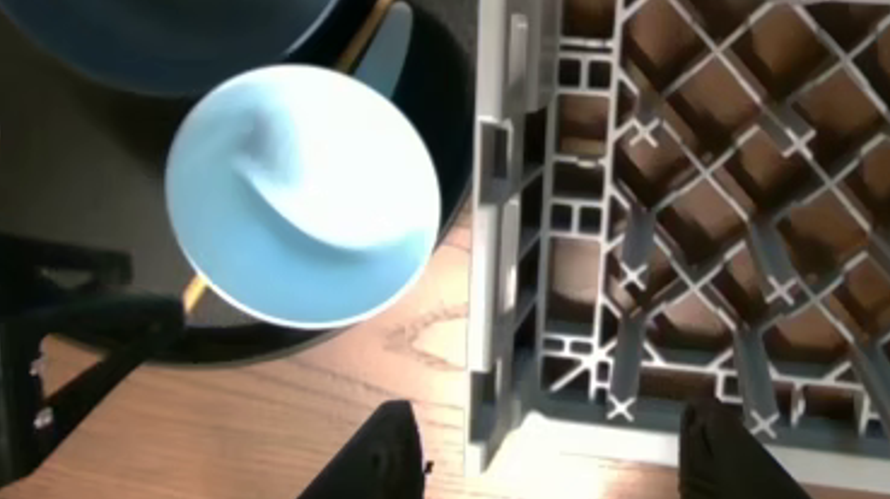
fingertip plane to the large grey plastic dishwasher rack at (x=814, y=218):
25 centimetres.
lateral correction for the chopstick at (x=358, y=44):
9 centimetres to the left.
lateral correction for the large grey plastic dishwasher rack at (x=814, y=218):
Right.
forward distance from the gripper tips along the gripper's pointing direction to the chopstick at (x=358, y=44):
29 centimetres.
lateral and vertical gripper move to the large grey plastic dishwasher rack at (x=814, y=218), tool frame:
12 centimetres to the right, 10 centimetres down.
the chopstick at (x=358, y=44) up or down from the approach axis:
Down.
